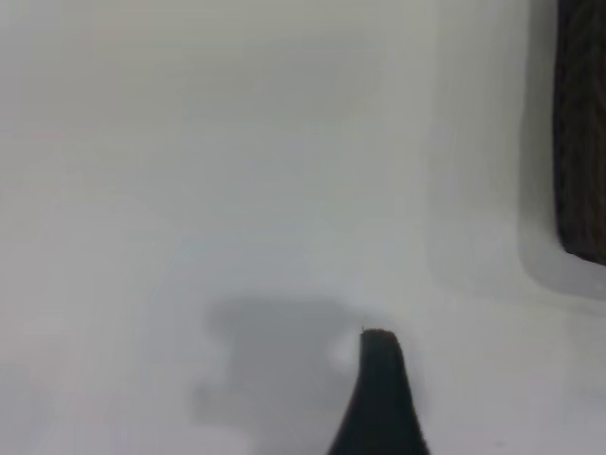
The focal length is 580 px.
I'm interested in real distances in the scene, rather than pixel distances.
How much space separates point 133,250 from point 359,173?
185mm

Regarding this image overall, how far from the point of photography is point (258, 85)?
0.470 meters

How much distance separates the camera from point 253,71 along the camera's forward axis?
472 mm

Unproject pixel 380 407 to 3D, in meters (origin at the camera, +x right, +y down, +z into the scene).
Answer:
(0.011, 0.028, 0.093)

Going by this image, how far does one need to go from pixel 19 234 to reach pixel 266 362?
21.6cm

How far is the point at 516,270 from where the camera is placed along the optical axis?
0.441 metres

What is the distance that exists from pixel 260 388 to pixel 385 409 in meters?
0.352

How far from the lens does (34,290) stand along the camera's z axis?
44.7cm

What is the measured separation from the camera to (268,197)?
45.4cm

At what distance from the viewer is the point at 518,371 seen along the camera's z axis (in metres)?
0.428

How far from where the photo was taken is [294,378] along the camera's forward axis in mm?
431

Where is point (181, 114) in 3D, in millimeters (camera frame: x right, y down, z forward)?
(-103, -97, 467)

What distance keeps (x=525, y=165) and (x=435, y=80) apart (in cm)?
9.8

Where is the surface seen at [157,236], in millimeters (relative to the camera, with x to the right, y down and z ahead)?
(-118, 2, 452)

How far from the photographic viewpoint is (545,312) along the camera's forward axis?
0.435 meters

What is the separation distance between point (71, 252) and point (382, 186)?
0.246 meters

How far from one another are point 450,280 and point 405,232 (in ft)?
0.160

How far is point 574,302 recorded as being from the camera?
0.436 meters
